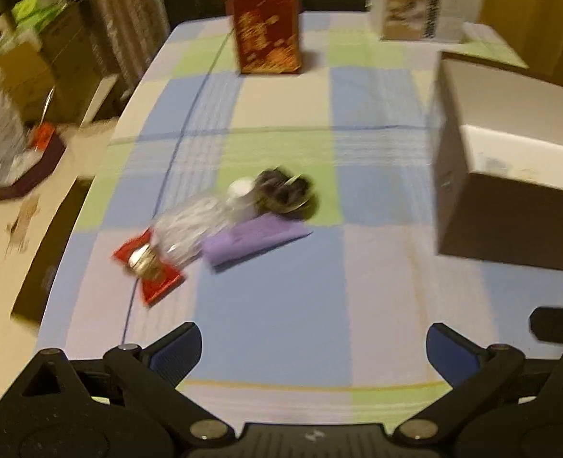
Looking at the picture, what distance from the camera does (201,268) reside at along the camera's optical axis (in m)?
0.36

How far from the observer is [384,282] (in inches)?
13.22

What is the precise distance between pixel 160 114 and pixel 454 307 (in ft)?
1.66

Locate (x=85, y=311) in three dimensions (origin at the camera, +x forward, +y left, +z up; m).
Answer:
(0.343, 0.217, -0.087)

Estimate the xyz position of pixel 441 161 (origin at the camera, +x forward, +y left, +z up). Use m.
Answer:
(0.362, -0.175, 0.075)

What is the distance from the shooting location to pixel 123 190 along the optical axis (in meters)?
0.45

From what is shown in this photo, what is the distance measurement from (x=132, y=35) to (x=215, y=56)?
3.777 feet

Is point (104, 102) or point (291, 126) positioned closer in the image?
point (291, 126)

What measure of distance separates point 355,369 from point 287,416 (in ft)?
0.23

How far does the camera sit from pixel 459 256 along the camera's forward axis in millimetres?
340

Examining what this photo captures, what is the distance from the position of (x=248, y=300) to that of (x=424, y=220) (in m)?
0.21

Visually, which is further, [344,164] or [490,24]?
[490,24]

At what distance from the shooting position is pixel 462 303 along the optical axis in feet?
1.02

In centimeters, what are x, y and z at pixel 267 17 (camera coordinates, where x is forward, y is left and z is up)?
(48.8, 2.8, 32.8)

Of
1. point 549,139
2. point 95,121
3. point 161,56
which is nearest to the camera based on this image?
point 549,139

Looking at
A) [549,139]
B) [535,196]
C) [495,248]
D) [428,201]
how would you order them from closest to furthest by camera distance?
[535,196]
[495,248]
[428,201]
[549,139]

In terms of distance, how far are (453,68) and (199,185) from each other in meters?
0.37

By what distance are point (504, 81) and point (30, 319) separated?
88.6cm

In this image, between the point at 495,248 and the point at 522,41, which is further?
the point at 522,41

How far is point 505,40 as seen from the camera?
73.7 centimetres

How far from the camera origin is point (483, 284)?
32.1cm

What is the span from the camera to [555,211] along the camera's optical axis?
253mm

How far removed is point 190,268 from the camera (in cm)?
36.5
